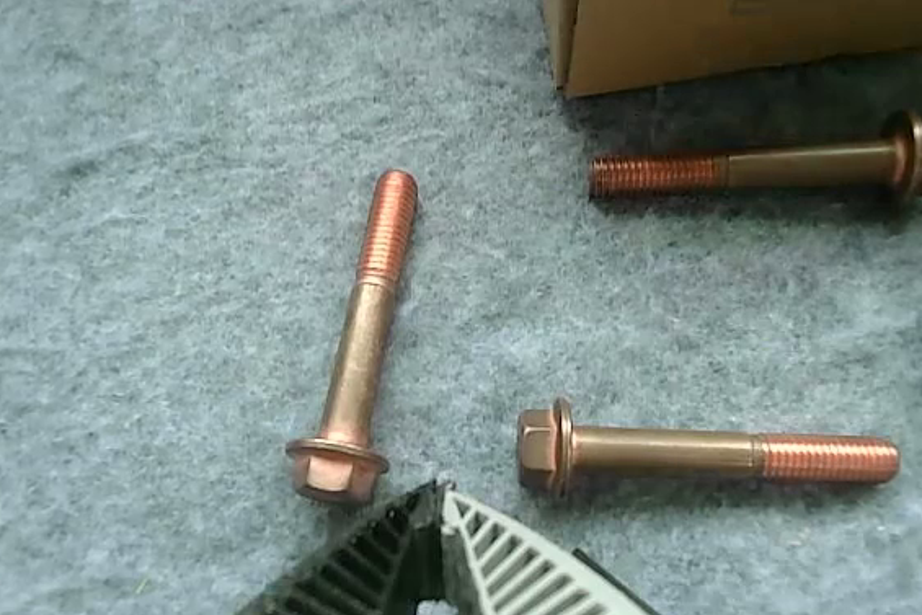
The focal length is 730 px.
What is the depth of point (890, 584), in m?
0.145
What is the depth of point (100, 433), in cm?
15.9
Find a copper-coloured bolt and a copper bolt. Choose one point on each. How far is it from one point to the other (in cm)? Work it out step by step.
Copper-coloured bolt: at (558, 451), depth ≈ 13.9 cm
Copper bolt: at (338, 467), depth ≈ 14.0 cm
Gap in the image plane ≈ 4.2 cm
Depth gap = 14.0 - 13.9 = 0.1 cm
Distance = √(gap in the image plane² + depth gap²) = √(4.2² + 0.1²) = 4.2 cm
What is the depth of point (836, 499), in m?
0.149
